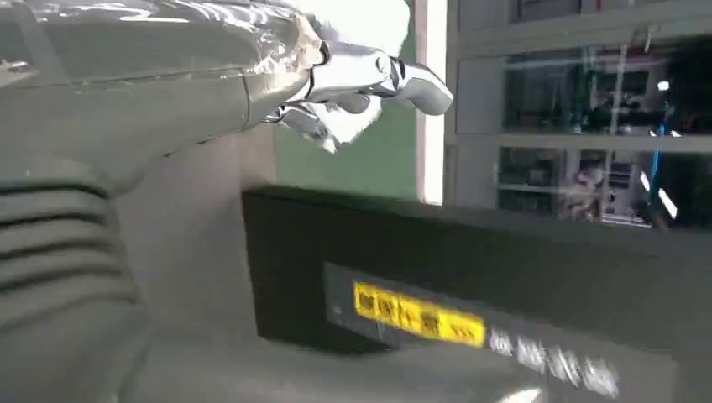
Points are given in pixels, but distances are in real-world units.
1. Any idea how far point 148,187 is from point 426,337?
21.2 centimetres
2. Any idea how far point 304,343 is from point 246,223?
11.7 centimetres
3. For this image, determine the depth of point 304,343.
31.2 centimetres
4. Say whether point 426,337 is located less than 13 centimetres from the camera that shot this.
no
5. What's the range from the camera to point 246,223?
32.1 centimetres
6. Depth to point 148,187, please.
24.4 centimetres
